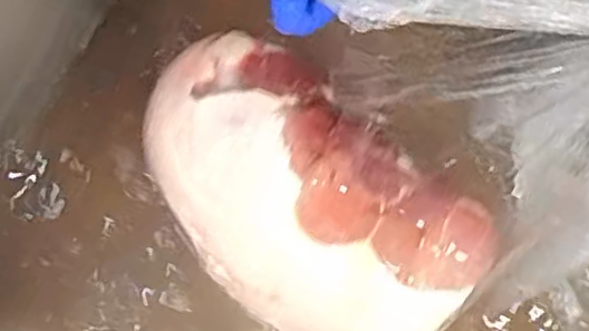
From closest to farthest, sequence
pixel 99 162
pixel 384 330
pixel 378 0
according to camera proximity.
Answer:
pixel 378 0
pixel 384 330
pixel 99 162

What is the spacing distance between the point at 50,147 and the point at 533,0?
39.8 centimetres

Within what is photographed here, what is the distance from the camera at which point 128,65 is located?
63.7 centimetres

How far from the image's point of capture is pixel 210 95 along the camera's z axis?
0.58 metres

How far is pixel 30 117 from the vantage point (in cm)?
60.3

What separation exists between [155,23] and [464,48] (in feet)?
1.03

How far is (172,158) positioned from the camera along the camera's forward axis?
0.58 meters

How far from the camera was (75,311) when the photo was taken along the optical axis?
585 mm

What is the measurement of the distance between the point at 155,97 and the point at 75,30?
0.09 meters

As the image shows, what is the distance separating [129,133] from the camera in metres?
0.62

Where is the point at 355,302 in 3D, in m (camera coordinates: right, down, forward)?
(0.045, 0.102, 0.539)

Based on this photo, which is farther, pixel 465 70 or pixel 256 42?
pixel 256 42

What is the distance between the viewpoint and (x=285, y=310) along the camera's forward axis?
22.01 inches

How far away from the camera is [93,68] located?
633mm

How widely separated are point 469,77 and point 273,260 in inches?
8.00

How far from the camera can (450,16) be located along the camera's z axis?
0.42m

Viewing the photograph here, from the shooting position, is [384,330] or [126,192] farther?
[126,192]

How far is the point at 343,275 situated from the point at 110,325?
0.657 ft

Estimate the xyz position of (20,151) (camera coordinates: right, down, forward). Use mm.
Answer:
(-232, -12, 599)

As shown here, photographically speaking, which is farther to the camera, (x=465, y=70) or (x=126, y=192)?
(x=126, y=192)

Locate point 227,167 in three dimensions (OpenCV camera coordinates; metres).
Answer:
(-0.052, 0.002, 0.557)

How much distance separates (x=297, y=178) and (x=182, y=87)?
0.443 ft

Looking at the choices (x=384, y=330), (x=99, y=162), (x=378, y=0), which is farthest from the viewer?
(x=99, y=162)
